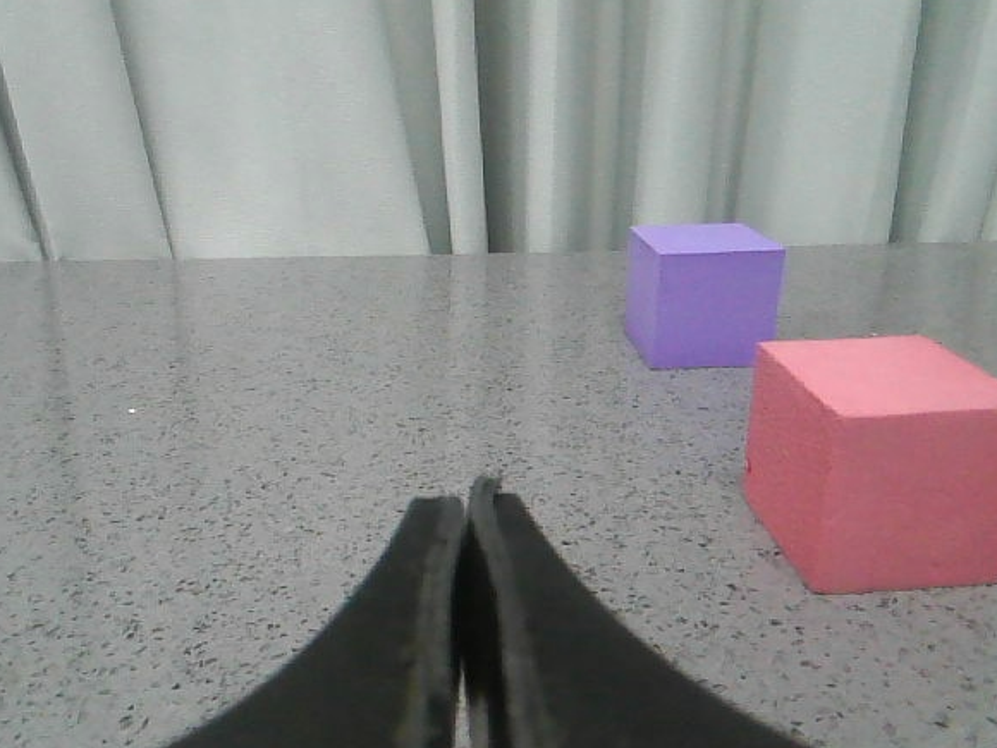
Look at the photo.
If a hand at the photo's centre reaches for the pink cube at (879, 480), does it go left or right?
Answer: right
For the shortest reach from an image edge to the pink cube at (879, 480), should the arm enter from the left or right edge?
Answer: right
